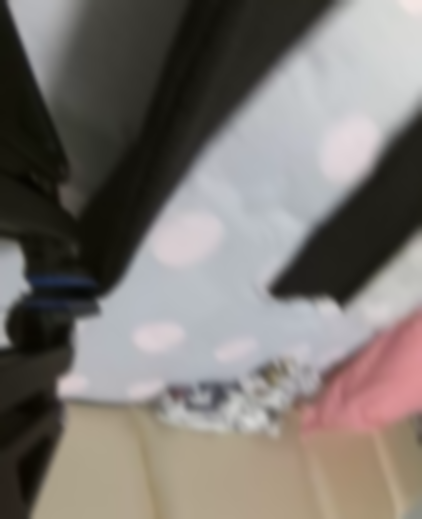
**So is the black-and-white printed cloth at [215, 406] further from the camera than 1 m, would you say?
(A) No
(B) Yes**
(A)

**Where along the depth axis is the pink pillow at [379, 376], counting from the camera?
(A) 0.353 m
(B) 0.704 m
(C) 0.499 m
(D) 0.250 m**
(B)

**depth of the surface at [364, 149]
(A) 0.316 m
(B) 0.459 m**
(A)

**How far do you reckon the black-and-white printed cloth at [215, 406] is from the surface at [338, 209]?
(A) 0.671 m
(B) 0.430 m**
(B)

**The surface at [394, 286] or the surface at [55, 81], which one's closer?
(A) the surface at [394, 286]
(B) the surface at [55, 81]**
(B)

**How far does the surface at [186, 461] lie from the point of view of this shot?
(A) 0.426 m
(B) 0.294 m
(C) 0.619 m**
(C)

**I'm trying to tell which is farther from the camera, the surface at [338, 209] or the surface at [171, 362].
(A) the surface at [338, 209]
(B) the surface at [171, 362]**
(B)

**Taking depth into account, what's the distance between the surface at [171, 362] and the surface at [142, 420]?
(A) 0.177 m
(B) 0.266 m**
(A)

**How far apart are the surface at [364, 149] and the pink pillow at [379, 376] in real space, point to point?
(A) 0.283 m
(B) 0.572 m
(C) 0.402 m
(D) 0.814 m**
(B)

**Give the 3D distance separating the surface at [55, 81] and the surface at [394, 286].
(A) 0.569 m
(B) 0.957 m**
(A)

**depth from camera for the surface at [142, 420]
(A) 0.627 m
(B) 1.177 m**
(A)

